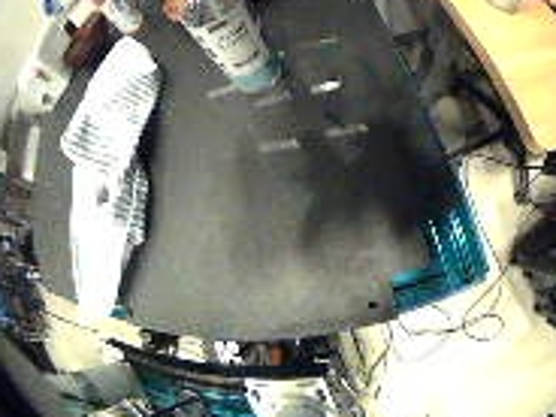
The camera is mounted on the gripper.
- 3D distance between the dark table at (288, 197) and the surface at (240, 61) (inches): 6.2
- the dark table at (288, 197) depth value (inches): 10.0
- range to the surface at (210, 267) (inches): 11.4
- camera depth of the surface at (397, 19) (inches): 27.2
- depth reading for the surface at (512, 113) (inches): 6.9
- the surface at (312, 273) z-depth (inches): 9.6
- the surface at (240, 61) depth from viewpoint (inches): 8.5
